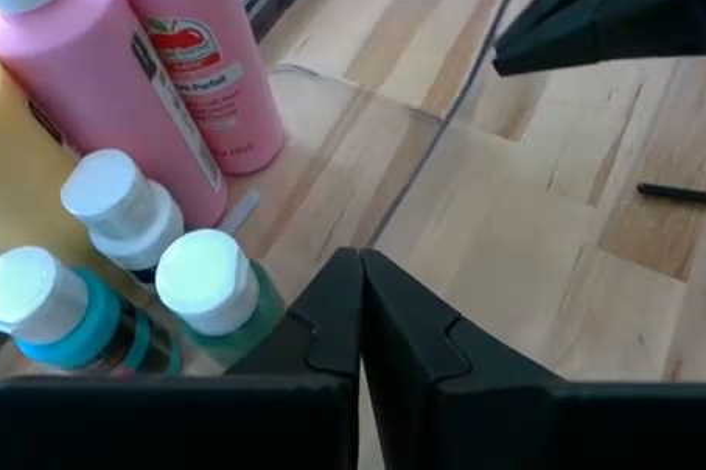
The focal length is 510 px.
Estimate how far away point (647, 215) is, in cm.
24.1
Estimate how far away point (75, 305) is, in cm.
16.7
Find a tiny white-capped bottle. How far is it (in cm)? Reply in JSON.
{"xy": [125, 206], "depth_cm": 17.4}
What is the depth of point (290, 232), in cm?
26.9
